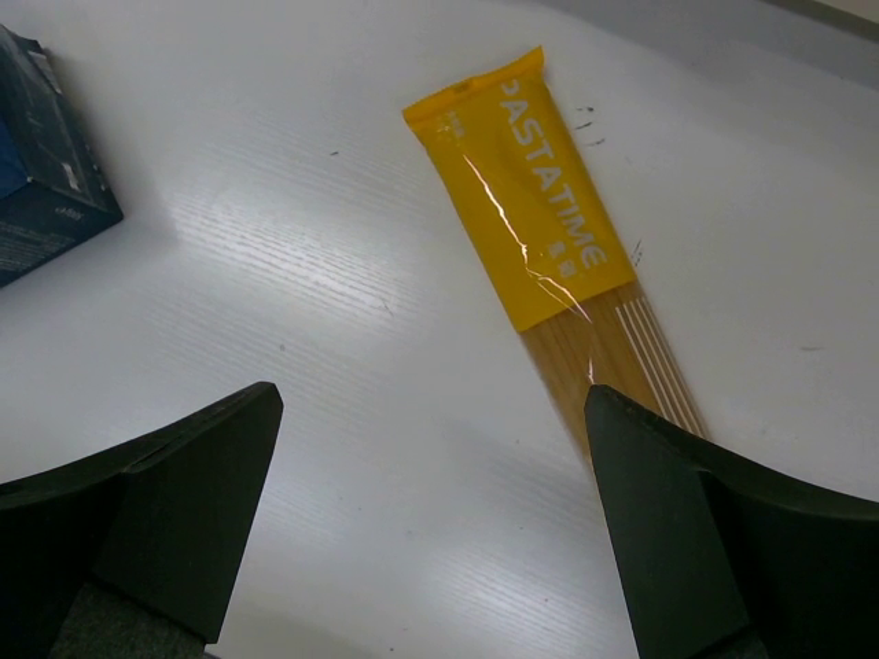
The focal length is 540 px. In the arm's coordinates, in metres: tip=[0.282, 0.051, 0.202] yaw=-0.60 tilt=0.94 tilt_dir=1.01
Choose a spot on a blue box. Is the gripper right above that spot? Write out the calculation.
Blue box: pixel (56, 198)
Where the gripper would land: (459, 377)
Gap right in the image ~ -0.226 m
Gap up in the image ~ 0.100 m
Image right, in the arm's axes = (cos(yaw), sin(yaw)) = (cos(-0.60), sin(-0.60)) = (0.825, -0.565)
Image up, in the arm's axes = (-sin(yaw), cos(yaw)) = (0.565, 0.825)
Move = gap right * image right + gap up * image up = -0.226 * (0.825, -0.565) + 0.100 * (0.565, 0.825) = (-0.130, 0.210) m
Goal = tip + move = (0.282, 0.051) + (-0.130, 0.210) = (0.152, 0.261) m
Distance to move = sqrt((-0.130)**2 + 0.210**2) = 0.247 m
Lined up (within 0.02 m)? 0.247 >= 0.02, so no
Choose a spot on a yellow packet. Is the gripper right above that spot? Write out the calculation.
Yellow packet: pixel (496, 137)
Where the gripper would land: (459, 377)
Gap right in the image ~ 0.022 m
Gap up in the image ~ 0.143 m
Image right, in the arm's axes = (cos(yaw), sin(yaw)) = (cos(-0.60), sin(-0.60)) = (0.825, -0.565)
Image up, in the arm's axes = (-sin(yaw), cos(yaw)) = (0.565, 0.825)
Move = gap right * image right + gap up * image up = 0.022 * (0.825, -0.565) + 0.143 * (0.565, 0.825) = (0.099, 0.106) m
Goal = tip + move = (0.282, 0.051) + (0.099, 0.106) = (0.381, 0.157) m
Distance to move = sqrt(0.099**2 + 0.106**2) = 0.145 m
Lined up (within 0.02 m)? 0.145 >= 0.02, so no
